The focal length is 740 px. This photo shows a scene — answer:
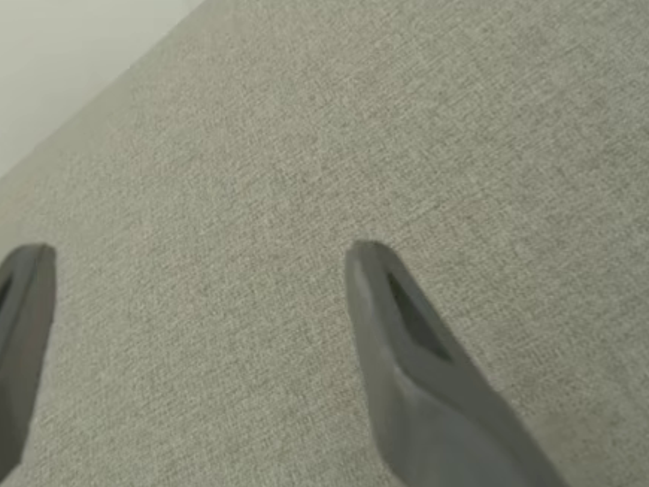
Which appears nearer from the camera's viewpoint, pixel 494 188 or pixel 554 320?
pixel 554 320

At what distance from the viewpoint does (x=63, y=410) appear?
0.25m

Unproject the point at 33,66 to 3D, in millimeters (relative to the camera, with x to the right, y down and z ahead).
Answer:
(-237, -144, 566)

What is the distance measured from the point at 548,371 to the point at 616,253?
30 mm

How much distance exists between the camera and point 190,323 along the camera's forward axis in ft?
0.77

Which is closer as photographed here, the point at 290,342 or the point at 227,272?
the point at 290,342

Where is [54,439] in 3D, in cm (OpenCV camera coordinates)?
(-9.2, 6.7, 24.5)

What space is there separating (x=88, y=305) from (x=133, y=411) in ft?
0.20

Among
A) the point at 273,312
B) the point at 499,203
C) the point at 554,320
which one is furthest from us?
the point at 273,312

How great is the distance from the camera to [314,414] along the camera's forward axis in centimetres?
19.5

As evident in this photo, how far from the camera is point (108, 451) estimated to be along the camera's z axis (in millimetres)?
228

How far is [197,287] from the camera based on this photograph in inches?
9.52

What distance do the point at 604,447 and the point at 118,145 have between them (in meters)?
0.25

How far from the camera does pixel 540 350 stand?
6.75 inches

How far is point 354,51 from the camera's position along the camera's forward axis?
262mm

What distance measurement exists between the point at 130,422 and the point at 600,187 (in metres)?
0.15

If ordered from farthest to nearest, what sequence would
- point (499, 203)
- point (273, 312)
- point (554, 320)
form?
1. point (273, 312)
2. point (499, 203)
3. point (554, 320)

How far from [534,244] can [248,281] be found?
0.287 ft

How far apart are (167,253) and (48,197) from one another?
0.424ft

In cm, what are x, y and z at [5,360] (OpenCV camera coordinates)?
(-3.7, 1.4, 8.2)

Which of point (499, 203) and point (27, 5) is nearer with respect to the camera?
point (499, 203)

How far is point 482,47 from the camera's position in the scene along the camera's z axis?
22.5 centimetres

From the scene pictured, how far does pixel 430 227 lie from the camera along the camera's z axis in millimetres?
203
